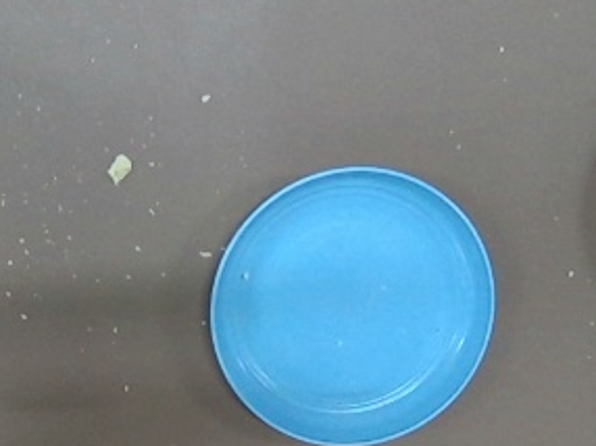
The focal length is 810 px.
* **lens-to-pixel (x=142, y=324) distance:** 22.1 inches
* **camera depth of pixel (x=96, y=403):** 22.2 inches
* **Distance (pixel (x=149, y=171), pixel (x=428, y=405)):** 10.2 inches
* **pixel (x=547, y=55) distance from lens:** 23.3 inches
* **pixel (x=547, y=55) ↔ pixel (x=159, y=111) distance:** 10.7 inches
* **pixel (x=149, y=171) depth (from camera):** 21.6 inches
